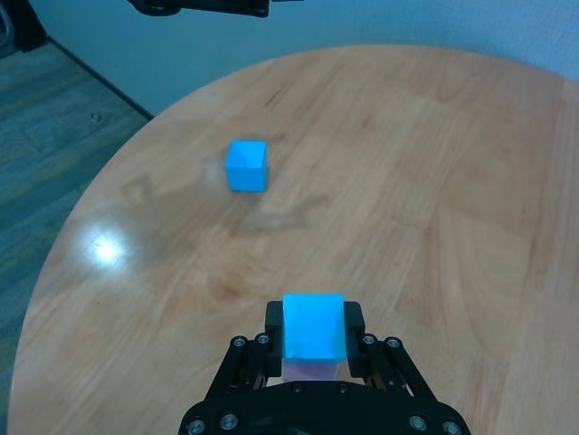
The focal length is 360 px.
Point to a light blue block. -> <313, 324>
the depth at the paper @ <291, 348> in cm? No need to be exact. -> Not in the image.
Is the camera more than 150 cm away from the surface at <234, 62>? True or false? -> False.
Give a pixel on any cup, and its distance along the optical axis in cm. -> Not visible.
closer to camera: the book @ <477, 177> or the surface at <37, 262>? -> Not in the image.
